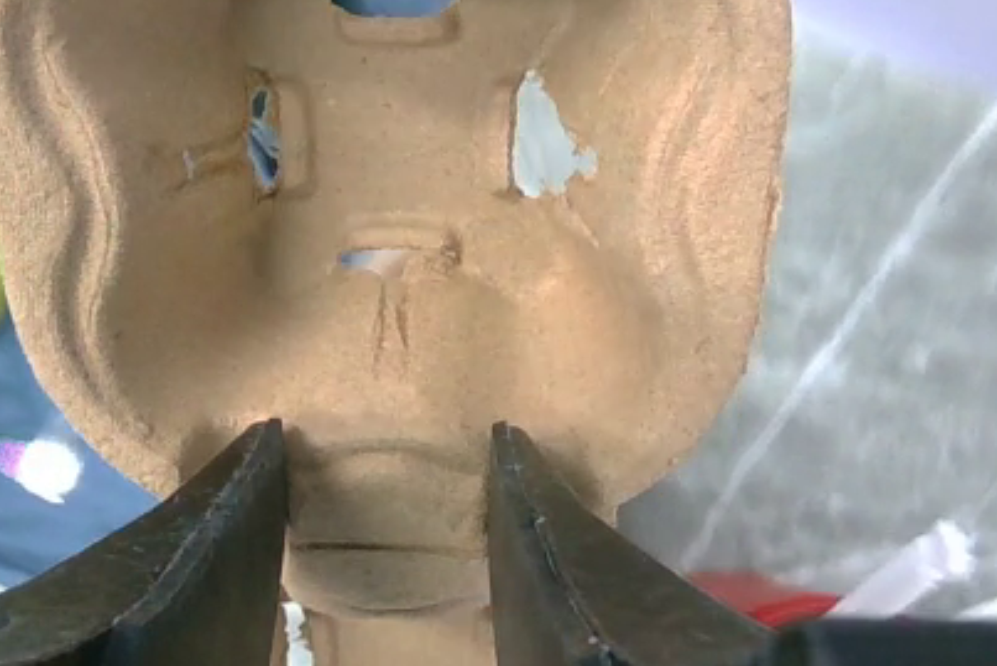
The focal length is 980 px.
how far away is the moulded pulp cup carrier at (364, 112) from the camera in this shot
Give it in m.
0.157

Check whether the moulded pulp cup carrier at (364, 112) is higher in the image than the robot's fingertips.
yes

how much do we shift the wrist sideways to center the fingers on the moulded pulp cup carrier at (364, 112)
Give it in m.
left: 0.004

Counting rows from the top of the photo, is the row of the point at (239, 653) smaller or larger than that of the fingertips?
larger

